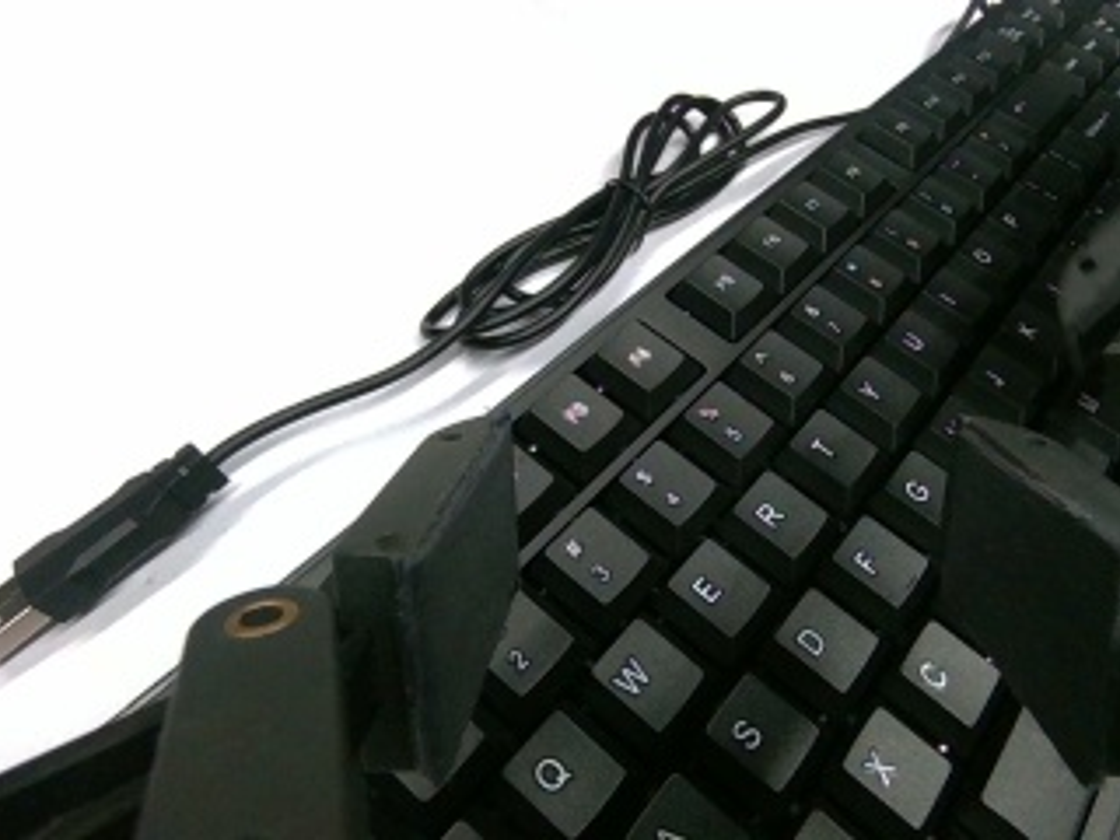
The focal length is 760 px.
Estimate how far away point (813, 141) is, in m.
0.239
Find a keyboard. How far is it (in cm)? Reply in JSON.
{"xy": [743, 691], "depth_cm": 12.0}
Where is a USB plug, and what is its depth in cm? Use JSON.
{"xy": [78, 561], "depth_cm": 13.0}
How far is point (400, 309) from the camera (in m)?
0.182
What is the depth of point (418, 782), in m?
0.101
